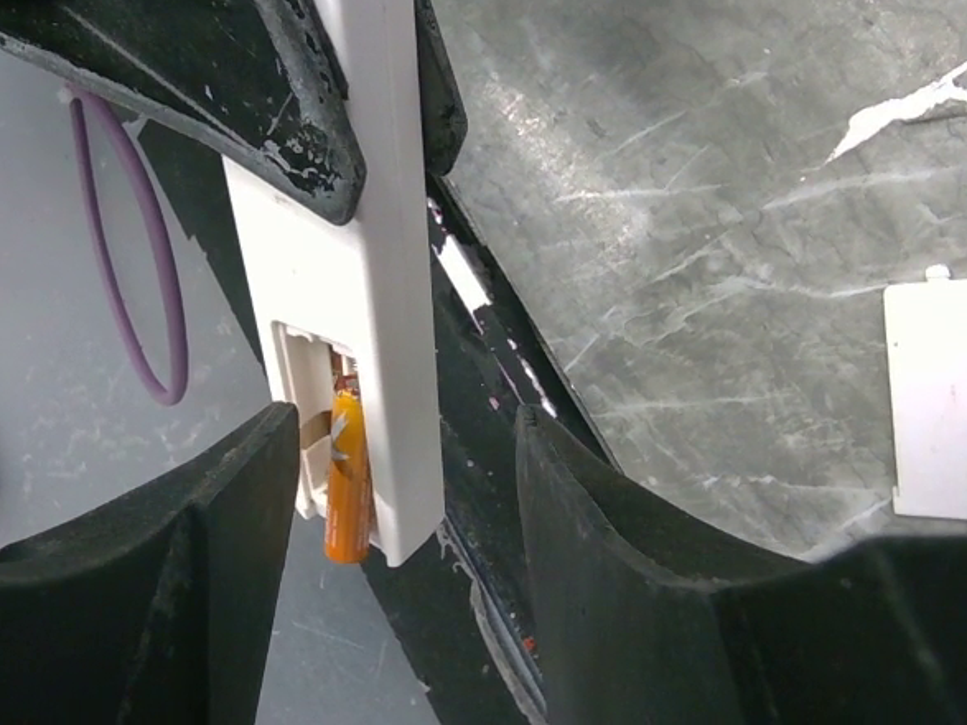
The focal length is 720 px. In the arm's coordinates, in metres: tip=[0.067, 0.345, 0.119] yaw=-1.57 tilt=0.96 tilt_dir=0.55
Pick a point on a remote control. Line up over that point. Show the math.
Remote control: pixel (379, 264)
Spot straight below the gripper: (403, 415)
Error right in the picture ~ 0.009 m (as if seen from straight overhead; perspective puts the point's pixel left of the landing spot)
Error up in the picture ~ 0.032 m
Picture right, in the arm's axes = (cos(yaw), sin(yaw)) = (cos(-1.57), sin(-1.57)) = (0.001, -1.000)
Picture up, in the arm's axes = (-sin(yaw), cos(yaw)) = (1.000, 0.001)
Move = error right * picture right + error up * picture up = 0.009 * (0.001, -1.000) + 0.032 * (1.000, 0.001) = (0.032, -0.009) m
Goal = tip + move = (0.067, 0.345) + (0.032, -0.009) = (0.099, 0.336) m
Distance to move = sqrt(0.032**2 + (-0.009)**2) = 0.033 m
Already lined up (within 0.02 m)? 0.033 >= 0.02, so no
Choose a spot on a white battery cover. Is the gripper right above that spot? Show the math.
White battery cover: pixel (952, 401)
Spot straight below the gripper: (403, 415)
Error right in the picture ~ 0.091 m
Error up in the picture ~ -0.003 m
Picture right, in the arm's axes = (cos(yaw), sin(yaw)) = (cos(-1.57), sin(-1.57)) = (0.001, -1.000)
Picture up, in the arm's axes = (-sin(yaw), cos(yaw)) = (1.000, 0.001)
Move = error right * picture right + error up * picture up = 0.091 * (0.001, -1.000) + (-0.003) * (1.000, 0.001) = (-0.003, -0.091) m
Goal = tip + move = (0.067, 0.345) + (-0.003, -0.091) = (0.064, 0.254) m
Distance to move = sqrt((-0.003)**2 + (-0.091)**2) = 0.091 m
Lined up (within 0.02 m)? 0.091 >= 0.02, so no
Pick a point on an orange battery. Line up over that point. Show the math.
Orange battery: pixel (346, 478)
Spot straight below the gripper: (403, 415)
Error right in the picture ~ -0.013 m
Error up in the picture ~ -0.015 m
Picture right, in the arm's axes = (cos(yaw), sin(yaw)) = (cos(-1.57), sin(-1.57)) = (0.001, -1.000)
Picture up, in the arm's axes = (-sin(yaw), cos(yaw)) = (1.000, 0.001)
Move = error right * picture right + error up * picture up = -0.013 * (0.001, -1.000) + (-0.015) * (1.000, 0.001) = (-0.015, 0.013) m
Goal = tip + move = (0.067, 0.345) + (-0.015, 0.013) = (0.052, 0.358) m
Distance to move = sqrt((-0.015)**2 + 0.013**2) = 0.01985 m
Already lined up (within 0.02 m)? 0.01985 < 0.02, so yes
